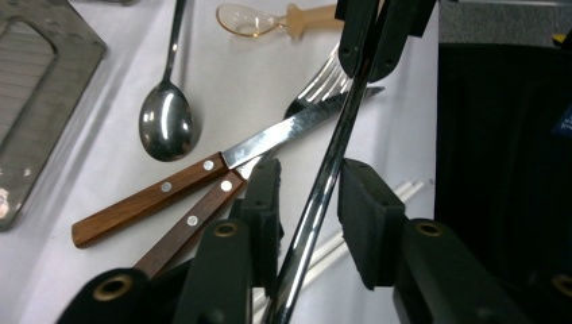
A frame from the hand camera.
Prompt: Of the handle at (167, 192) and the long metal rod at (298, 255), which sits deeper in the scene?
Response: the handle

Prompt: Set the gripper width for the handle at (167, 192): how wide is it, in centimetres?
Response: 1.5 cm

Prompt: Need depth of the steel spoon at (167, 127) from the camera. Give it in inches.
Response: 7.4 in

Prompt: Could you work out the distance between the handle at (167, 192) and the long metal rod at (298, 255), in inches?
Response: 4.5 in

